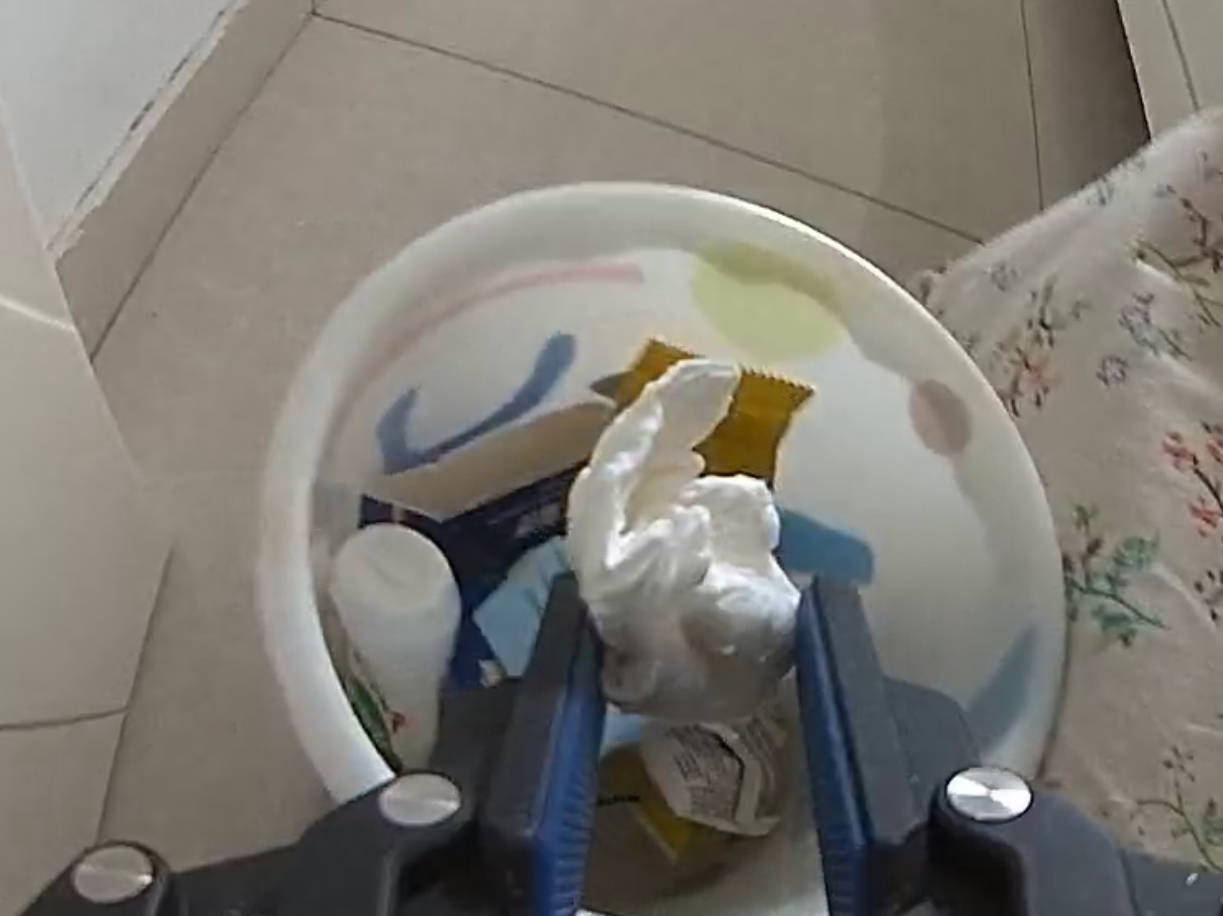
Which side of the tissue near [694, 608], right or left from the camera's view, is farther from the white bottle near [393, 579] for a hand to reach in?
Right.
In a camera coordinate system whose z axis points into the scene, would the white bottle near [393, 579] sit at a higher z than the tissue near [694, 608]?
Yes.
